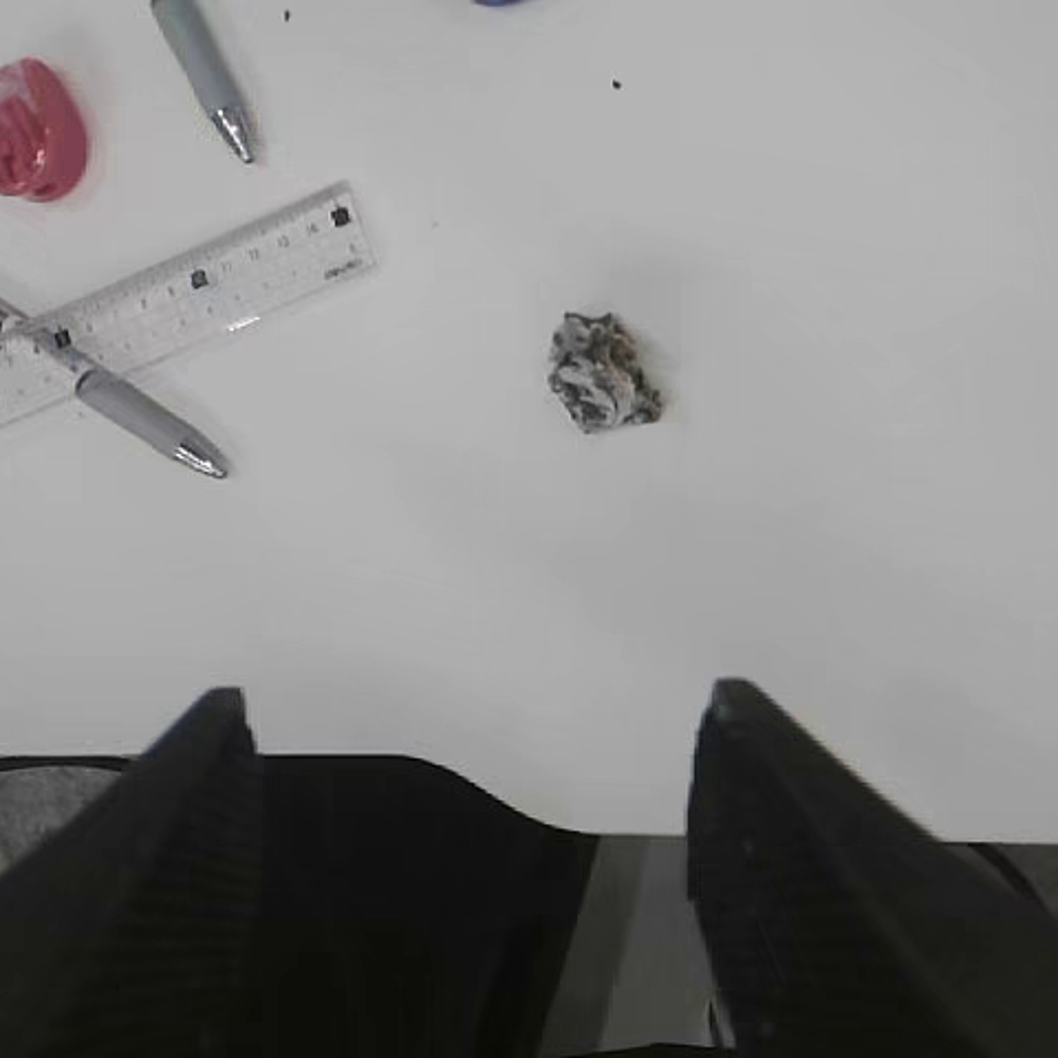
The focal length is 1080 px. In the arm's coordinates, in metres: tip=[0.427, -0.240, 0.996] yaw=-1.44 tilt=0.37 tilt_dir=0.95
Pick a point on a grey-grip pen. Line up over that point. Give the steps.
Grey-grip pen: at (197, 65)
Spot straight below the gripper: (647, 452)
Gap right in the picture ≈ -0.139 m
Gap up in the picture ≈ 0.114 m
Picture right, in the arm's axes = (cos(yaw), sin(yaw)) = (cos(-1.44), sin(-1.44)) = (0.130, -0.991)
Picture up, in the arm's axes = (-sin(yaw), cos(yaw)) = (0.991, 0.130)
Move = gap right × picture right + gap up × picture up = -0.139 × (0.130, -0.991) + 0.114 × (0.991, 0.130) = (0.095, 0.153) m
New position = tip + move = (0.427, -0.240) + (0.095, 0.153) = (0.522, -0.087) m
Length of the move = √(0.095² + 0.153²) = 0.180 m
Lined up to begin with (within 0.02 m)? 0.180 ≥ 0.02, so no
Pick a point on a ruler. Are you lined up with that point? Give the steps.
Ruler: at (300, 252)
Spot straight below the gripper: (647, 452)
Gap right in the picture ≈ -0.109 m
Gap up in the picture ≈ 0.059 m
Picture right, in the arm's axes = (cos(yaw), sin(yaw)) = (cos(-1.44), sin(-1.44)) = (0.130, -0.991)
Picture up, in the arm's axes = (-sin(yaw), cos(yaw)) = (0.991, 0.130)
Move = gap right × picture right + gap up × picture up = -0.109 × (0.130, -0.991) + 0.059 × (0.991, 0.130) = (0.044, 0.116) m
New position = tip + move = (0.427, -0.240) + (0.044, 0.116) = (0.471, -0.124) m
Length of the move = √(0.044² + 0.116²) = 0.124 m
Lined up (within 0.02 m)? 0.124 ≥ 0.02, so no
